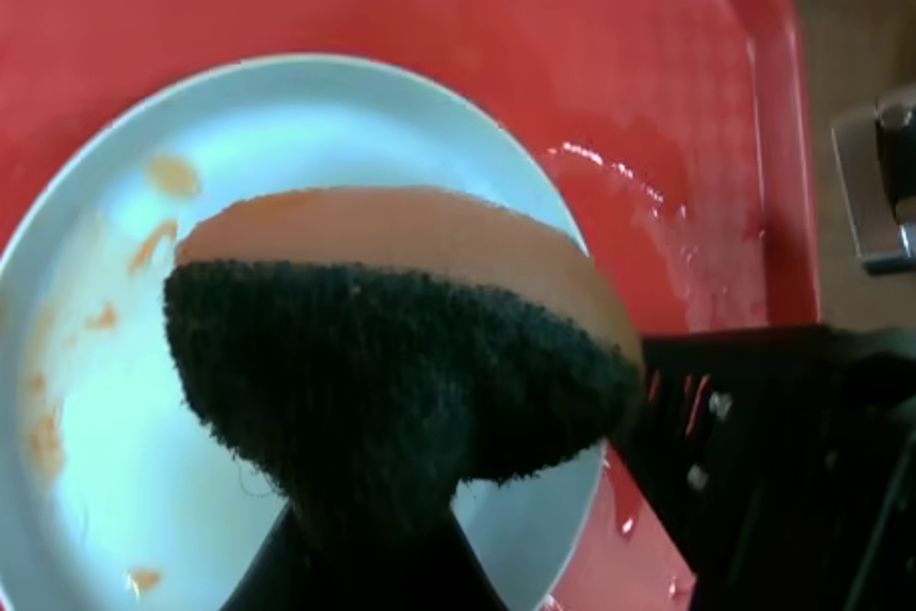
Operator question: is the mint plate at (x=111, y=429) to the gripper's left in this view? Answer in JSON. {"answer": true}
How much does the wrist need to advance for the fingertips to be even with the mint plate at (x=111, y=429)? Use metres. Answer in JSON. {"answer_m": 0.062}
